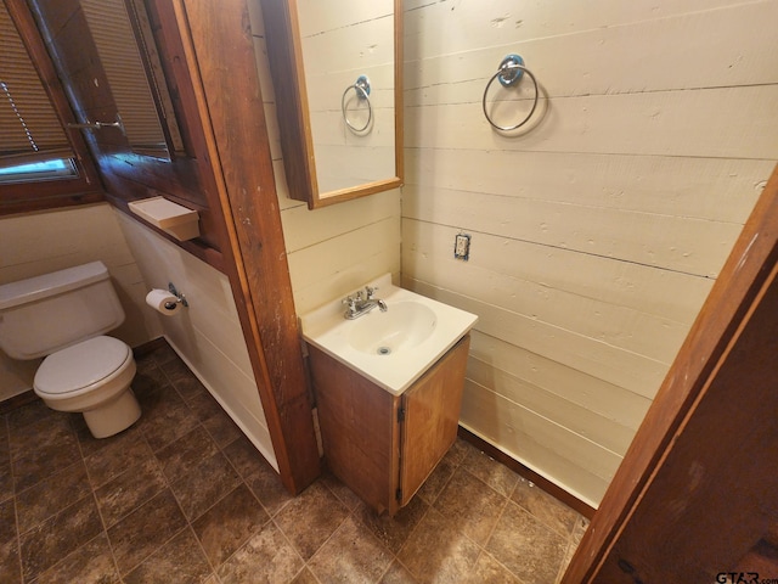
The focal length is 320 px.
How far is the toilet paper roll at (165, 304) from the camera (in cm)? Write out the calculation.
Endpoints: (148, 292), (178, 311)
Physical size: about 16.4 cm
Size in pixels = sqrt((178 - 148)^2 + (311 - 292)^2) = 36 px
Depth = focal length * physical size / size in pixels = 320 * 16.4 / 36 = 145.8 cm
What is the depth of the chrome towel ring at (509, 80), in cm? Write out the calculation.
Endpoints: (512, 54), (511, 132)
Physical size: about 22.1 cm
Size in pixels = sqrt((512 - 511)^2 + (132 - 54)^2) = 78 px
Depth = focal length * physical size / size in pixels = 320 * 22.1 / 78 = 90.7 cm
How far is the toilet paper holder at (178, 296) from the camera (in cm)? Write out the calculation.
Endpoints: (168, 283), (188, 307)
Physical size: about 15.0 cm
Size in pixels = sqrt((188 - 168)^2 + (307 - 283)^2) = 31 px
Depth = focal length * physical size / size in pixels = 320 * 15.0 / 31 = 154.8 cm
